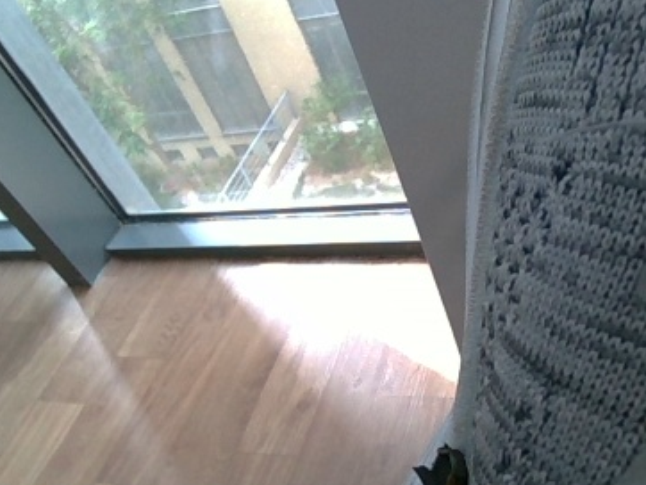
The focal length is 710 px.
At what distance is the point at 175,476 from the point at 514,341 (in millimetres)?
1035

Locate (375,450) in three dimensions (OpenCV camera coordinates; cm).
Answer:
(7.1, 28.2, 94.4)

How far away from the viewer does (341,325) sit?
117.2 cm

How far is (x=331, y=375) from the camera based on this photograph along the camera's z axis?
42.91 inches

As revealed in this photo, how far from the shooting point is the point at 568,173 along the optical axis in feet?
0.261

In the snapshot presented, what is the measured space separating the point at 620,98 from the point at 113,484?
111.2 centimetres

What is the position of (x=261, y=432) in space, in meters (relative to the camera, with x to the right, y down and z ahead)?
(-0.090, 0.280, 1.045)

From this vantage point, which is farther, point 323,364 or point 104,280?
point 104,280

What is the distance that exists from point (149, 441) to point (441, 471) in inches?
43.10

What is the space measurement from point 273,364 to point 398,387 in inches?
9.05

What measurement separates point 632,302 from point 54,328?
148.9cm

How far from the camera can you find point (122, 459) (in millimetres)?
1102

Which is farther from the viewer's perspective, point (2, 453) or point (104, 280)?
point (104, 280)

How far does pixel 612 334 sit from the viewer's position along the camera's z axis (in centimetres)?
6.8

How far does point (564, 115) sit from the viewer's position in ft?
0.279

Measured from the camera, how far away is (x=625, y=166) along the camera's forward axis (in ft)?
0.233

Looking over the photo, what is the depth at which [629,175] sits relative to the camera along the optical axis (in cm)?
7.0

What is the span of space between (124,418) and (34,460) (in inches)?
5.99

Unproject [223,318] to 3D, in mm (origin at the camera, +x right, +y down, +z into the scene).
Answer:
(-173, 137, 1291)

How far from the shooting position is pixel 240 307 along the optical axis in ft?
4.275
